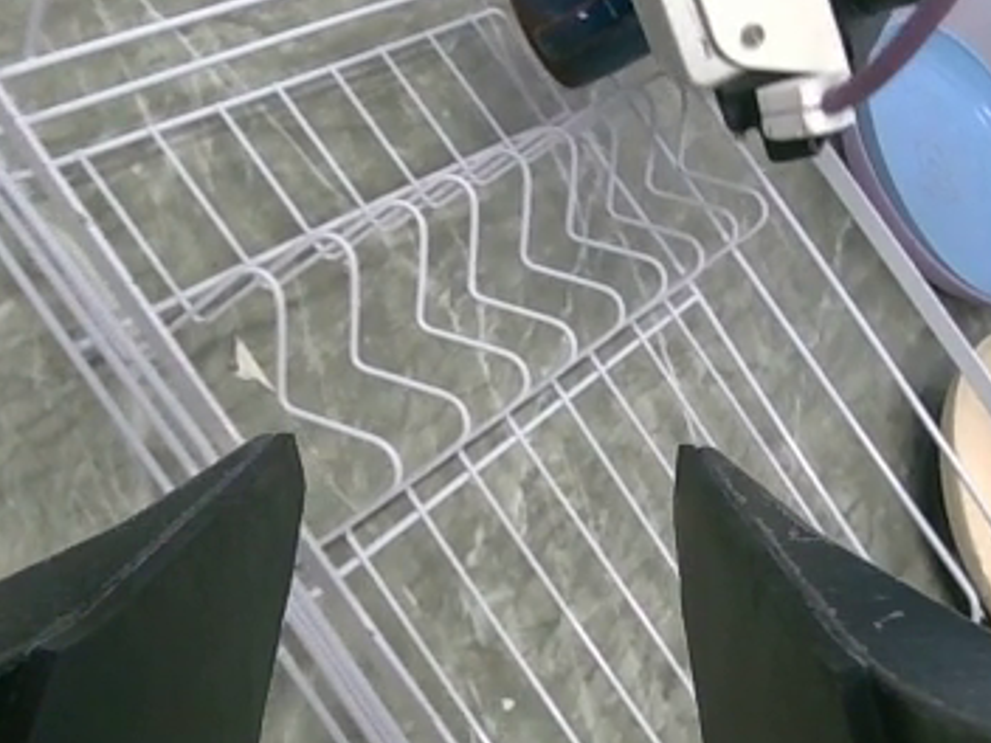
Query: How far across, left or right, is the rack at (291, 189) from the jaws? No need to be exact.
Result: 4in left
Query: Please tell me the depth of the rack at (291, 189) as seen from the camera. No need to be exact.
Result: 18in
